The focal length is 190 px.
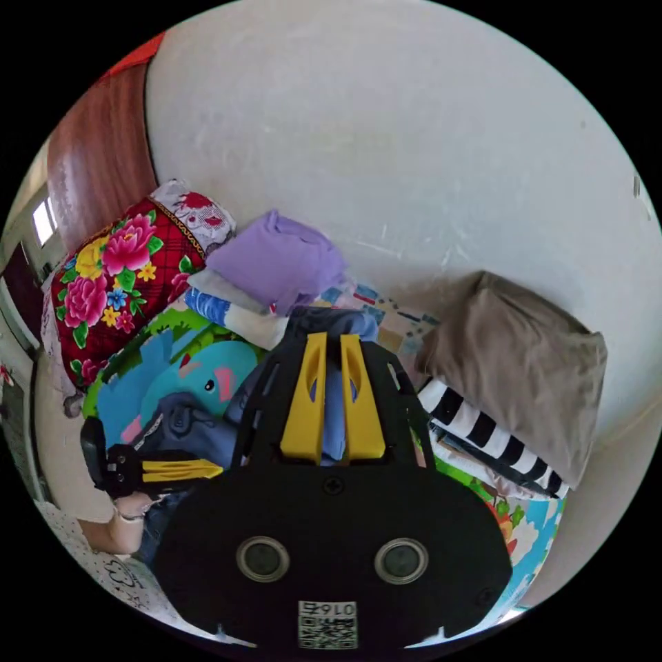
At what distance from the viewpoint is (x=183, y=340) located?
20.08 inches

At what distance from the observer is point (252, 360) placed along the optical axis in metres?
0.489

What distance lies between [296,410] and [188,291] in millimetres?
697

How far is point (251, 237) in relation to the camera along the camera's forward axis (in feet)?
1.741

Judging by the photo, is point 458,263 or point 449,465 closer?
point 449,465

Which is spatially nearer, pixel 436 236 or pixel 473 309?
pixel 473 309

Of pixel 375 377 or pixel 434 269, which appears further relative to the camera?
pixel 434 269

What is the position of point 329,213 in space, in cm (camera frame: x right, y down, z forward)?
(-1.1, -37.6, 52.8)

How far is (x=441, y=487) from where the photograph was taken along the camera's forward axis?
4.1 cm

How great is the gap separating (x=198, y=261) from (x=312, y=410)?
0.831 meters

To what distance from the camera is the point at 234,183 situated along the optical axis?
1.882 ft

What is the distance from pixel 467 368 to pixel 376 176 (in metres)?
0.483

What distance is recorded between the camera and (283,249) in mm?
510

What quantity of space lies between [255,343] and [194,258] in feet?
1.593

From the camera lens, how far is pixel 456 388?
27.8 cm

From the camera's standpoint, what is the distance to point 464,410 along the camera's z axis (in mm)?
265

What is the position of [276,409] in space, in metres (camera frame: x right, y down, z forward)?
(-0.022, 0.029, 0.072)

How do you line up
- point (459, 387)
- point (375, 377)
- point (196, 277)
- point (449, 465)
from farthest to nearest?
point (196, 277) → point (449, 465) → point (459, 387) → point (375, 377)

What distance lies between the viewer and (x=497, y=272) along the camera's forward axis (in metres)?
0.384

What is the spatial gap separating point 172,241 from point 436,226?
88.8cm

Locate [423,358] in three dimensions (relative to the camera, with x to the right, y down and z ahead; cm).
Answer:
(16.3, 4.0, 32.6)

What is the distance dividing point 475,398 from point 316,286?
1.428ft

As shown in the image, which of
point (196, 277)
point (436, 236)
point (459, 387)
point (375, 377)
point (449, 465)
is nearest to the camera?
point (375, 377)
